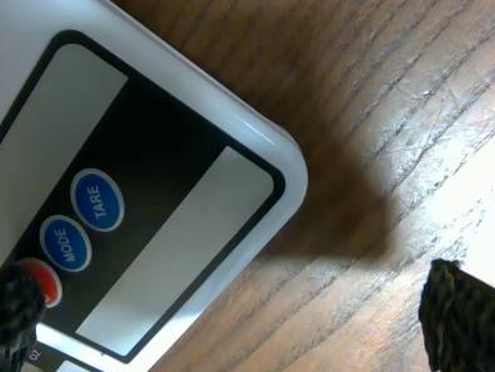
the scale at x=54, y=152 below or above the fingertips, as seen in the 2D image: above
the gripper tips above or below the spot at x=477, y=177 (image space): below
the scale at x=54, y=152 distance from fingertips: 2.0 inches
